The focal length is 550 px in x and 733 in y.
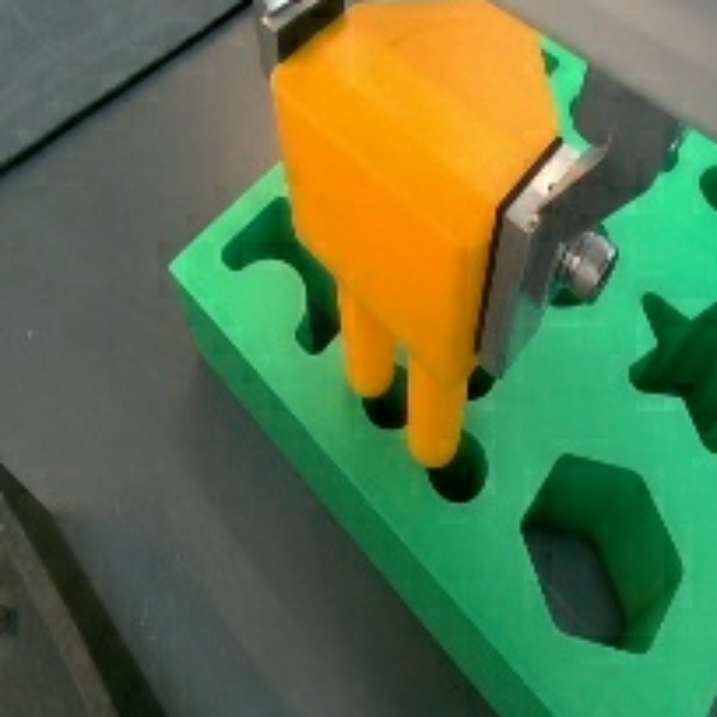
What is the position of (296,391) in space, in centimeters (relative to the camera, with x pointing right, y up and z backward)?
(-2.3, -0.9, -20.9)

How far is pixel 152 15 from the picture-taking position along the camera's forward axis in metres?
0.370

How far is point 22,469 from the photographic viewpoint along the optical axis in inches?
9.96

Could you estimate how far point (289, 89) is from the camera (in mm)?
131

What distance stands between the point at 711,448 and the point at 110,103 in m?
0.369

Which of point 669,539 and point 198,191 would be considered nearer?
point 669,539

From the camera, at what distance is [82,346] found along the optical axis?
11.04 inches

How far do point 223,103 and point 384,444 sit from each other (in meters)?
0.239

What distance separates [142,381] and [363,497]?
0.137 meters

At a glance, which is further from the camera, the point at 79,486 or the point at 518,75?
the point at 79,486

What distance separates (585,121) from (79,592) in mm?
201

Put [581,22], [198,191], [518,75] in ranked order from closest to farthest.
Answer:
[581,22] → [518,75] → [198,191]

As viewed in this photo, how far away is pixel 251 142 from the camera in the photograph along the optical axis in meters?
0.342

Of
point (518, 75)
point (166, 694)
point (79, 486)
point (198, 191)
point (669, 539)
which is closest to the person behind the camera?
point (518, 75)

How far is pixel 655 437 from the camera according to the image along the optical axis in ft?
0.645

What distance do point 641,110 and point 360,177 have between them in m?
0.058

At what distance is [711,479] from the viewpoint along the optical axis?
0.189 m

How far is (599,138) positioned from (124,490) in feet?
0.735

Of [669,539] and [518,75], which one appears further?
[669,539]

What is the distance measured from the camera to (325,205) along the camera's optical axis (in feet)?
0.455

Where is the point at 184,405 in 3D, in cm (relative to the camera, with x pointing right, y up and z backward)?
(-8.3, -1.7, -26.5)

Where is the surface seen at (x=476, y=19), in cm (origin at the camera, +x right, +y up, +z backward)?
(3.1, 6.6, -14.0)

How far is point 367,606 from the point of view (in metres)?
0.224
